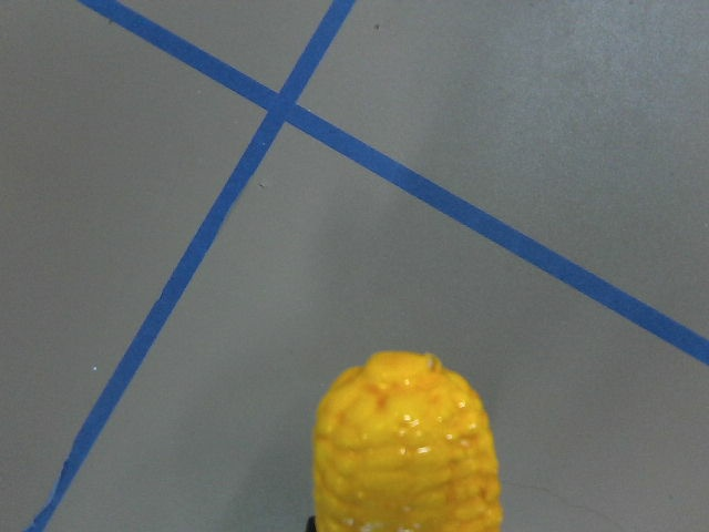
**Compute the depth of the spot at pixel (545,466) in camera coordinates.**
9.5 inches

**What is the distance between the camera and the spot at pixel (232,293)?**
10.2 inches

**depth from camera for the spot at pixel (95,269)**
10.5 inches

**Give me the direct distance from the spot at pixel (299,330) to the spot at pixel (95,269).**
4.4 inches

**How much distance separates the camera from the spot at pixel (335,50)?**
10.0 inches

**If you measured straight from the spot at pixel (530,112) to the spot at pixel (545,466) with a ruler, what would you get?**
6.6 inches

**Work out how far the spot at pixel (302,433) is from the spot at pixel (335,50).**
7.5 inches

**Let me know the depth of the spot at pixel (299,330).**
10.0 inches

